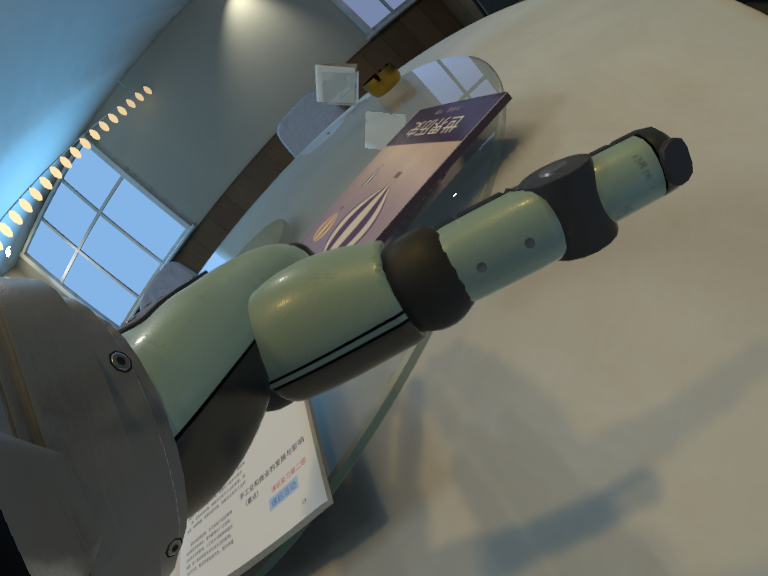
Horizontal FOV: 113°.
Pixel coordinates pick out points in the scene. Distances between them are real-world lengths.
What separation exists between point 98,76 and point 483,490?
4.014 m

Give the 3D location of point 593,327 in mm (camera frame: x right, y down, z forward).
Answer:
(111, 21, 185)

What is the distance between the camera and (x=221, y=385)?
65mm

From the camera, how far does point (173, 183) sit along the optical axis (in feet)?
11.722

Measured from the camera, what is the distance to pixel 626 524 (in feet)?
0.376

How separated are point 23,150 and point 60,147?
73.6 cm

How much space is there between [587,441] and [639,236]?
12.2 centimetres

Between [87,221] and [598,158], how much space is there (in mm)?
4726

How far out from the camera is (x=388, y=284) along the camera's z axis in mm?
75

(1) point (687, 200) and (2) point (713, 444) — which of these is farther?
(1) point (687, 200)

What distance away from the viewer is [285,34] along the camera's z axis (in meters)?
3.306

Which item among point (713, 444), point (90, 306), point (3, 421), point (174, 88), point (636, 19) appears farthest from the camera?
point (90, 306)

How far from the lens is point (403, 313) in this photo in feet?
0.247

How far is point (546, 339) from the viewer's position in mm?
204

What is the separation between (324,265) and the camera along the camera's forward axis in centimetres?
8.1

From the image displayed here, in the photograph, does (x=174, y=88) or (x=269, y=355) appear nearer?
(x=269, y=355)

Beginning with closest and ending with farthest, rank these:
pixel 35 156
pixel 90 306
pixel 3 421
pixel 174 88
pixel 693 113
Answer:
1. pixel 3 421
2. pixel 693 113
3. pixel 35 156
4. pixel 174 88
5. pixel 90 306

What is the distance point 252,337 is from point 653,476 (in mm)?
157

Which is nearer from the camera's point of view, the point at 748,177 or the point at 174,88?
the point at 748,177

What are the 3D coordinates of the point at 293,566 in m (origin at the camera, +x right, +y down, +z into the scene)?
(-0.064, 0.196, 0.221)

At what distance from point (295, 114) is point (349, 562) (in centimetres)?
220.2

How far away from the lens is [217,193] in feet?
12.335

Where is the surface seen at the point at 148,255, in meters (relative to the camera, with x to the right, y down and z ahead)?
(-2.589, -0.357, 3.753)
